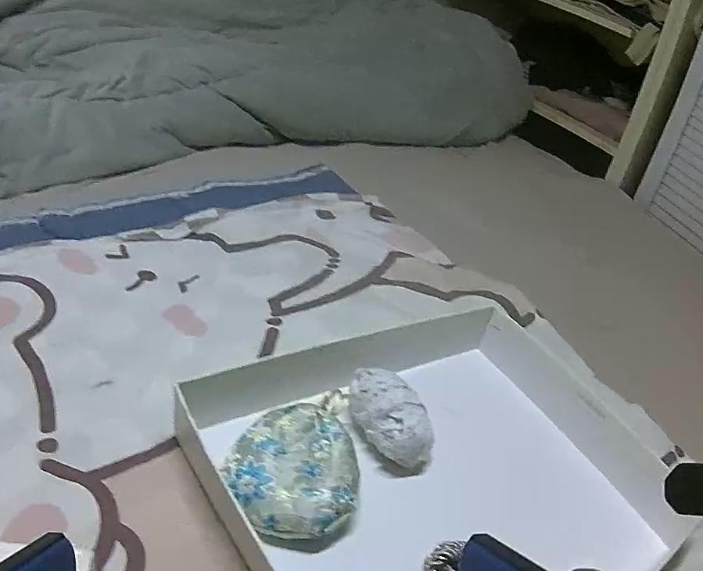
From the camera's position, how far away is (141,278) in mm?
529

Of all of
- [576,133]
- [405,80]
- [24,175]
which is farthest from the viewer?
[576,133]

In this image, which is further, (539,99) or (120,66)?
(539,99)

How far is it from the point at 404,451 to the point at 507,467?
0.341 feet

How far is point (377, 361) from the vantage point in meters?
0.480

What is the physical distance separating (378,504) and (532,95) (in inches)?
46.76

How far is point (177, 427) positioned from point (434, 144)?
876 millimetres

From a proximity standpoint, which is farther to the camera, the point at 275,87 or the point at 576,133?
the point at 576,133

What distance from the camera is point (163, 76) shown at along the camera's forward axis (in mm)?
785

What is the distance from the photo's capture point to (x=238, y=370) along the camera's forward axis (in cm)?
39.3

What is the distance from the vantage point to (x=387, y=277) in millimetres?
623

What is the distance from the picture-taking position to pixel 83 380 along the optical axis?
1.323 feet

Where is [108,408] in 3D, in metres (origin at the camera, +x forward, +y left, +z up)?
(0.388, 0.174, -0.085)

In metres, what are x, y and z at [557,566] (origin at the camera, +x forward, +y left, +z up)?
(0.365, -0.154, -0.191)

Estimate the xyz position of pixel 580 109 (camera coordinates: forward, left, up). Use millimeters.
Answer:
(1281, -547, 434)

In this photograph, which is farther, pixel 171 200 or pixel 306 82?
pixel 306 82

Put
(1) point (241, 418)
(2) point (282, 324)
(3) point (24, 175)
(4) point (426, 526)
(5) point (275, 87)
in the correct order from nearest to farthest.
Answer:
(4) point (426, 526) → (1) point (241, 418) → (2) point (282, 324) → (3) point (24, 175) → (5) point (275, 87)

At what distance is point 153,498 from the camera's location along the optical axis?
336 millimetres

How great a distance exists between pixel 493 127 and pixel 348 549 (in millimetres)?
1057

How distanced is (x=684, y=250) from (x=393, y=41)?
0.720 metres

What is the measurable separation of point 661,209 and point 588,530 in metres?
0.967

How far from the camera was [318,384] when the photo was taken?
44.5cm

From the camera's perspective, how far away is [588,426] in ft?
1.545
